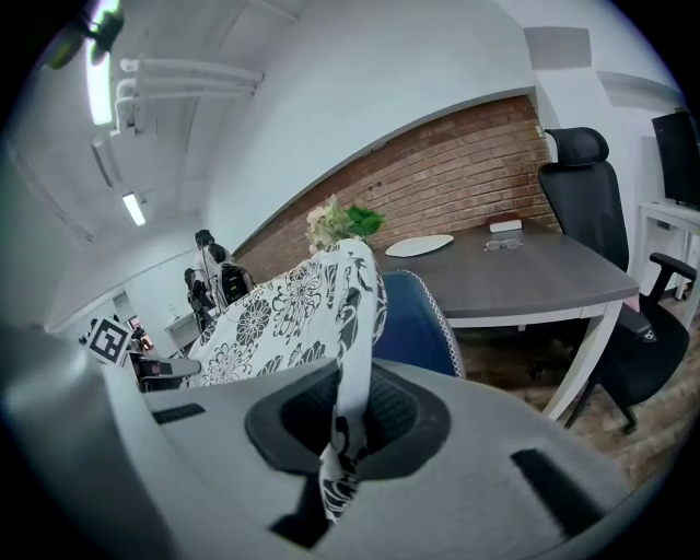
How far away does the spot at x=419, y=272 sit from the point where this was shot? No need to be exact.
Close to 76 cm.
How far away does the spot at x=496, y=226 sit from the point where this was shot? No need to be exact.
Close to 73 cm.
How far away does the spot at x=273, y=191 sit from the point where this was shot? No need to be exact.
Close to 145 cm.
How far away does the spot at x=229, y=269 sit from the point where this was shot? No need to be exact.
Close to 123 cm.
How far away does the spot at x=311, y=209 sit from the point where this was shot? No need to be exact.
Close to 137 cm.
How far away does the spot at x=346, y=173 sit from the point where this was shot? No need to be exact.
Close to 107 cm.
